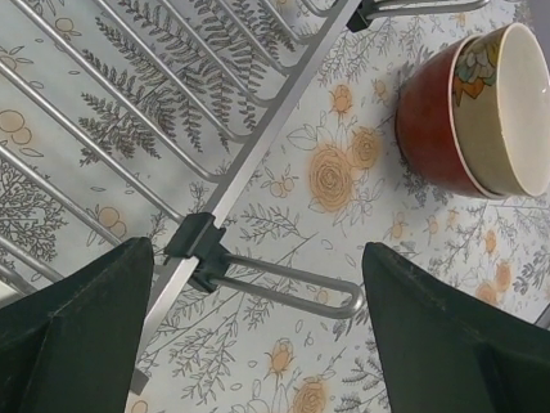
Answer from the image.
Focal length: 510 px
Operator: How far do you reckon the red bowl seen at [432, 122] is from the beige bowl seen at [509, 111]?
Robot: approx 4.7 cm
Operator: Estimate depth: pixel [95, 246].
Robot: The camera is 23.1 cm from pixel [95, 246].
Operator: From the camera, how far is pixel [396, 328]?
Robot: It's about 11.7 cm away.
